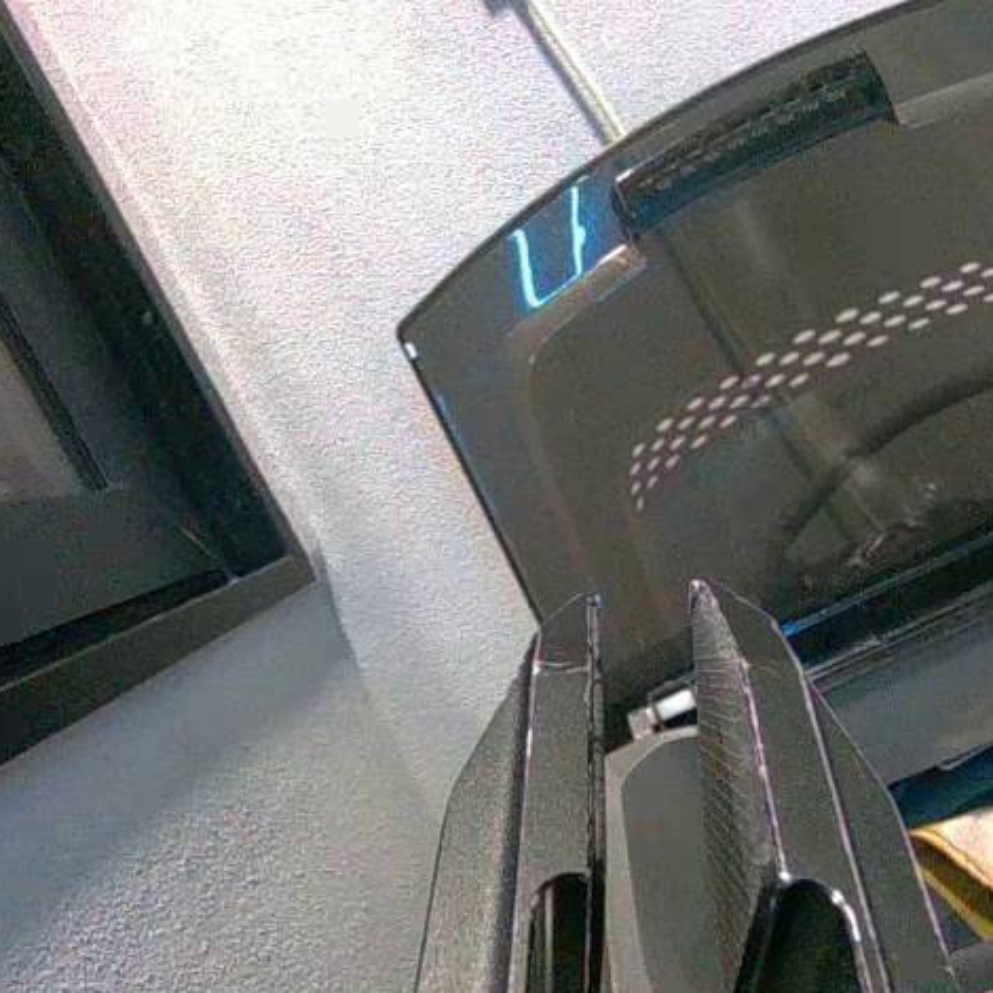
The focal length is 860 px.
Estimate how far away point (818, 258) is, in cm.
46.3
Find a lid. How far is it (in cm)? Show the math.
Location: (816, 353)
Opposite edges: (737, 77), (961, 590)
Span in the image = sqrt((961 - 737)^2 + (590 - 77)^2) = 560 px
Real span ≈ 30.1 cm
Depth = focal length * real span / span in the image = 860 * 30.1 / 560 = 46.2 cm
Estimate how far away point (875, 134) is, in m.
0.448
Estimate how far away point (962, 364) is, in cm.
47.2
